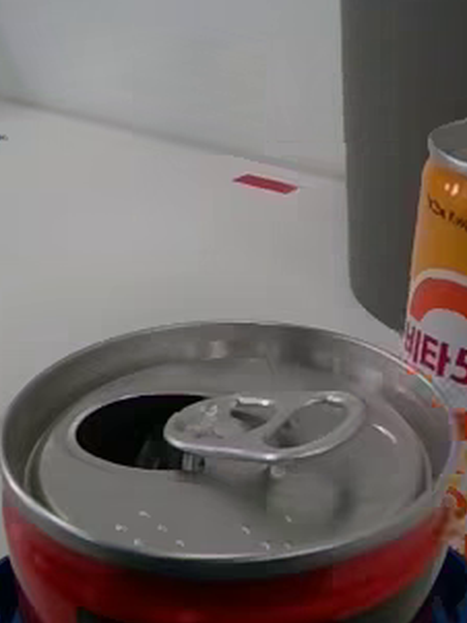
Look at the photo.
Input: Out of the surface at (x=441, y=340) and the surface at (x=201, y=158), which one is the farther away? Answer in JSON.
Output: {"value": "surface at (x=201, y=158)"}
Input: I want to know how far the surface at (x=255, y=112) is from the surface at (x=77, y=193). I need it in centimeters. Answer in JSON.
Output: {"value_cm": 15}
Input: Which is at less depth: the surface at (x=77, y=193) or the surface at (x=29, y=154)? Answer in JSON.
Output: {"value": "surface at (x=77, y=193)"}
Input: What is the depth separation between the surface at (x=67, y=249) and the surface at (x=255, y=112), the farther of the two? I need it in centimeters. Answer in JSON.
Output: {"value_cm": 15}
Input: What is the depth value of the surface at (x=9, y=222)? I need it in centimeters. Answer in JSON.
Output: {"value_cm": 49}
